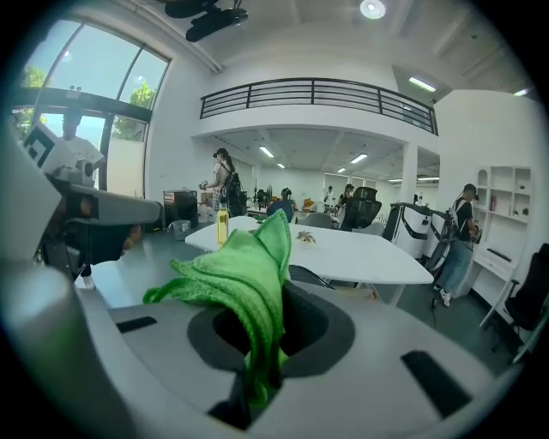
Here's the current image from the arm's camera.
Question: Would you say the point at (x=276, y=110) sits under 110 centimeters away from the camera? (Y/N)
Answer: N

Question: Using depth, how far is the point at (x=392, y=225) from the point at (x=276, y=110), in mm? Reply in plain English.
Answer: The Euclidean distance from the point at (x=392, y=225) to the point at (x=276, y=110) measures 2988 millimeters.

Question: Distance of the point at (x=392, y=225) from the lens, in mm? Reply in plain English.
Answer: The camera is separated from the point at (x=392, y=225) by 1702 millimeters.

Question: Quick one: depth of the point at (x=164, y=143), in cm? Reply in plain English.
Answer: From the viewpoint of this photo, the point at (x=164, y=143) is 213.5 centimeters away.

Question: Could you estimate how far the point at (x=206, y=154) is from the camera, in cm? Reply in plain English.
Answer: From the viewpoint of this photo, the point at (x=206, y=154) is 343.7 centimeters away.

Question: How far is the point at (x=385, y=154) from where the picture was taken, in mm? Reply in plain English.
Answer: The estimated depth of the point at (x=385, y=154) from the camera is 2885 millimeters.

